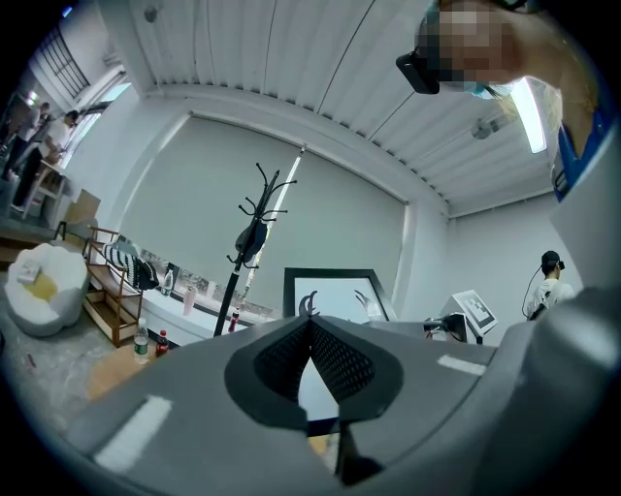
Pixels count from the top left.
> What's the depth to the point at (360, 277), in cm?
26.1
